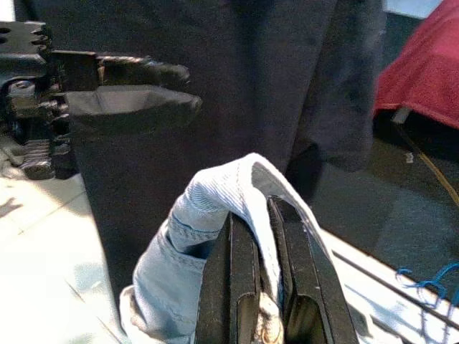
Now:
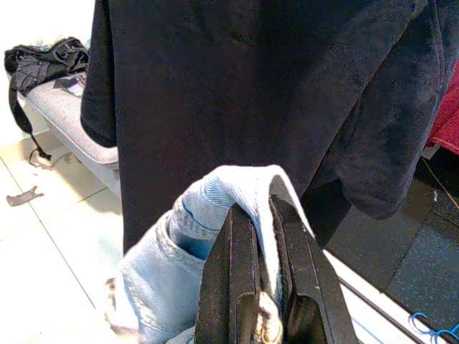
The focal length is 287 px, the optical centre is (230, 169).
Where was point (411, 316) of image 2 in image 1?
[397, 273]
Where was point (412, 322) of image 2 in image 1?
[399, 279]
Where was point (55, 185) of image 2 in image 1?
[32, 195]
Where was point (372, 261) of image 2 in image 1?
[357, 227]
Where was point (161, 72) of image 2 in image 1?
hidden
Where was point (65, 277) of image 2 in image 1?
[54, 284]
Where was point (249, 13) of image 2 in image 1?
out of view
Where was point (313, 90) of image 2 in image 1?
[267, 55]
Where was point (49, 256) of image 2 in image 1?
[35, 266]
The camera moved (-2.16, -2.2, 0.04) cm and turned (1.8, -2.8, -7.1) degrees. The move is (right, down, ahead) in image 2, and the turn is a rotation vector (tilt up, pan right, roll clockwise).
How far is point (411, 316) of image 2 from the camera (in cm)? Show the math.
In image 1: (397, 273)
Lens distortion: small
Corrected for the turn = (397, 273) rotated by (-1.8, 2.8, 7.1) degrees = (403, 308)
Disparity in x = 403 - 411 = -8 px, too small to triangulate
Depth ≈ 79.5 cm
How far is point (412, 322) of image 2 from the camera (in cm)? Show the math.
In image 1: (399, 279)
Lens distortion: small
Corrected for the turn = (399, 279) rotated by (-1.8, 2.8, 7.1) degrees = (405, 315)
Disparity in x = 405 - 412 = -7 px, too small to triangulate
Depth ≈ 78.3 cm
